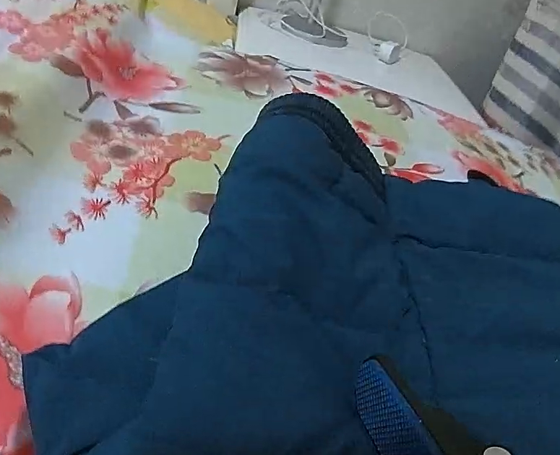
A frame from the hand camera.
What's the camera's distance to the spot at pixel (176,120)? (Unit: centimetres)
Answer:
25.9cm
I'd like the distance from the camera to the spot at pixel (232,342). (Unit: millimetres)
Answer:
108mm
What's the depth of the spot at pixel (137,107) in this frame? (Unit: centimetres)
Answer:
25.9cm
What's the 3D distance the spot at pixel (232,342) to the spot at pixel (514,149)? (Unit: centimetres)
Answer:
40.3cm
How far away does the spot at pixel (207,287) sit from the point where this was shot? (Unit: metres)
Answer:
0.119m
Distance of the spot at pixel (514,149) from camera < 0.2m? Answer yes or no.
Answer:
no
